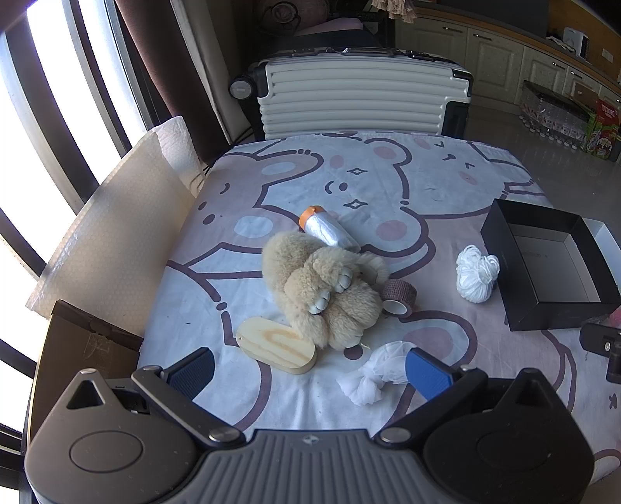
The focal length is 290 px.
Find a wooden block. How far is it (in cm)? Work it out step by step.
Position in the image: (264, 340)
Endpoints: (268, 364), (284, 325)
Span in the image = sqrt((284 - 268)**2 + (364 - 325)**2) = 42 px
Physical span ~ 4.6 cm
Depth = focal length * physical span / span in the image = 290 * 4.6 / 42 = 31.8 cm
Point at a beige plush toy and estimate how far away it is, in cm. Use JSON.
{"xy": [315, 282], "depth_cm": 29.0}
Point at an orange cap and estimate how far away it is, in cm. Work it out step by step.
Position in the image: (313, 209)
Endpoints: (299, 223), (320, 205)
Span in the image = sqrt((320 - 299)**2 + (223 - 205)**2) = 28 px
Physical span ~ 3.8 cm
Depth = focal length * physical span / span in the image = 290 * 3.8 / 28 = 39.4 cm
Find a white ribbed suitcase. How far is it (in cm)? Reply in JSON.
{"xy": [328, 90], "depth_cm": 51.0}
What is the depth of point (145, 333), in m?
0.374
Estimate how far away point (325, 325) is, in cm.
29.2
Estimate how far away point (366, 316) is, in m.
0.294
